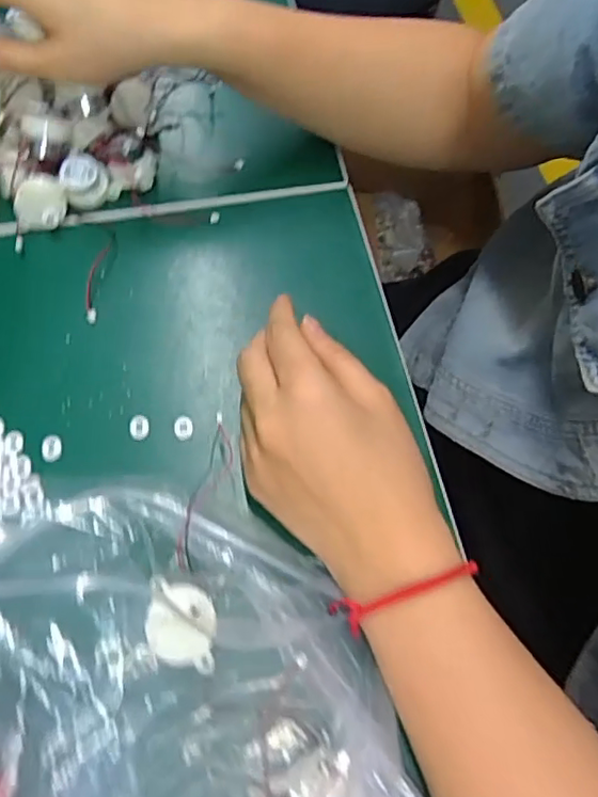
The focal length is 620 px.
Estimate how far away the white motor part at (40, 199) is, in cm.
41.0
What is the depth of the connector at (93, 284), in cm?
40.2
